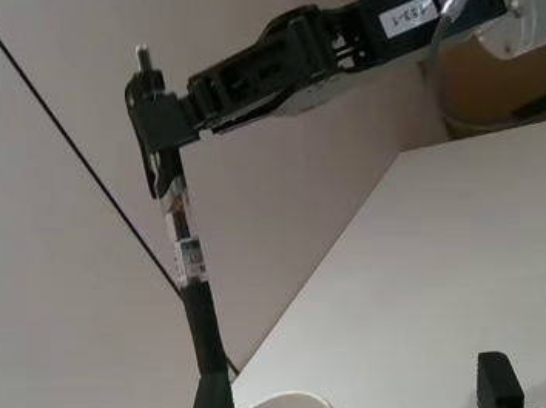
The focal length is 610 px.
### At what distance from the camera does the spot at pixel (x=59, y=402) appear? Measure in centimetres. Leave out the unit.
48.4

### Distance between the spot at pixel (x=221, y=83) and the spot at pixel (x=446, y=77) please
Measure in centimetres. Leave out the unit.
74.2

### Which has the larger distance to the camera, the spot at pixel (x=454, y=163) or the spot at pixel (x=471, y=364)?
spot at pixel (x=454, y=163)

